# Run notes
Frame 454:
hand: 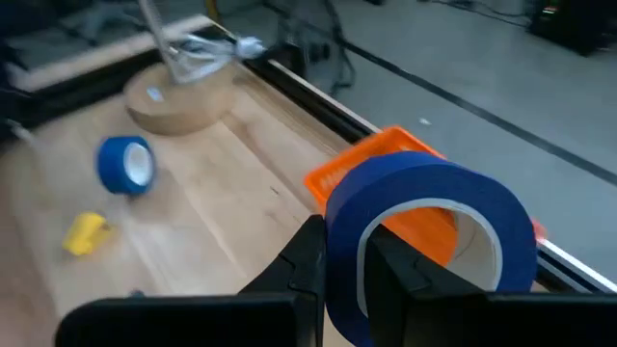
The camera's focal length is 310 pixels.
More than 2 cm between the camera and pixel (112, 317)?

Yes

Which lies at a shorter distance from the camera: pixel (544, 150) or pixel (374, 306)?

Pixel (374, 306)

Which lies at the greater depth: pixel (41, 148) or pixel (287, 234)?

Pixel (41, 148)

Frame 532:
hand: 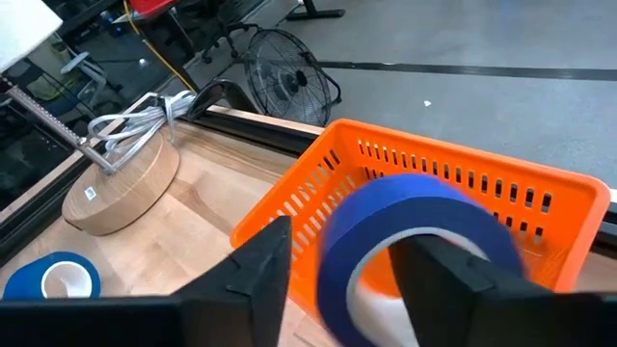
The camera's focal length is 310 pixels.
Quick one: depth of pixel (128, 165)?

36.6 cm

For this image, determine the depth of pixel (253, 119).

37.4 cm

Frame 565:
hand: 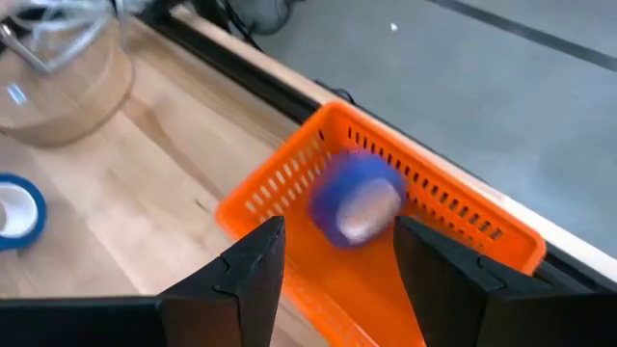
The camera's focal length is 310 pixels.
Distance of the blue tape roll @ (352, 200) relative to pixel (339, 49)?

137.8 cm

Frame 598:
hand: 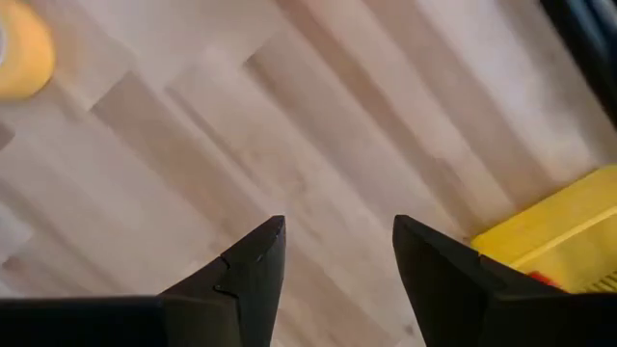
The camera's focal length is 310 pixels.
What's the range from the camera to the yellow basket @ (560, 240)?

19.5 cm

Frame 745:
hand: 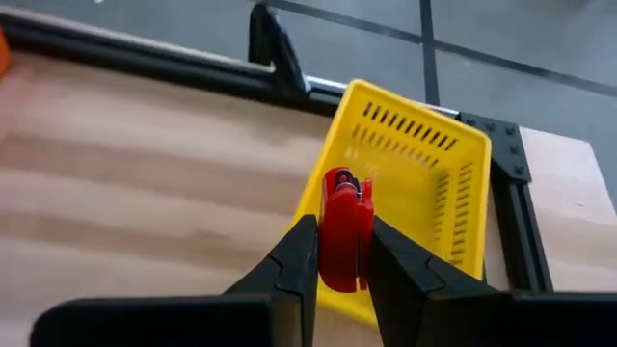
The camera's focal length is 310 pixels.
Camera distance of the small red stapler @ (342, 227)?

9.3 cm

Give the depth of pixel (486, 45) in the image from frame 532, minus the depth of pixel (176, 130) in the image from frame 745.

142.9 cm

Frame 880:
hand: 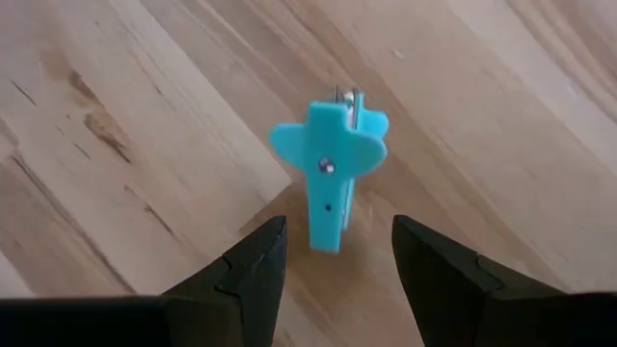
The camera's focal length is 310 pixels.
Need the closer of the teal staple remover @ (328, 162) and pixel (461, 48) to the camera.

The teal staple remover @ (328, 162)

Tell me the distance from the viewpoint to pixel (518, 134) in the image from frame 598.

23.6 cm

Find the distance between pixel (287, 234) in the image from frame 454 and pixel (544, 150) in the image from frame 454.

161.8 cm

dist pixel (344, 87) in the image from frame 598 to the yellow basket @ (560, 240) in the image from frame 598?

16.8 cm

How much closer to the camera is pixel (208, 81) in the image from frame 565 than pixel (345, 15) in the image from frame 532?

243.7 cm

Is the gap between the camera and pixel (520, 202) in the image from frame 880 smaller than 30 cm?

Yes

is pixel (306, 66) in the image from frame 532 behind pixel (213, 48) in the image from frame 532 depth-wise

No

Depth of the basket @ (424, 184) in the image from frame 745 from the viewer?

26.6 cm

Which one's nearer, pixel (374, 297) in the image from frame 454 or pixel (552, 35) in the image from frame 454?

Pixel (374, 297) in the image from frame 454

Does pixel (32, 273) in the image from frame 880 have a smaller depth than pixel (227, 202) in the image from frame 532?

Yes

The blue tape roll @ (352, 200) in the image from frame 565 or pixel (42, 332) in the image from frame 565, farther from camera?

The blue tape roll @ (352, 200) in the image from frame 565

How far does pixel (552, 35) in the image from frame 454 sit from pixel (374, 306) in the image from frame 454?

281.8 cm

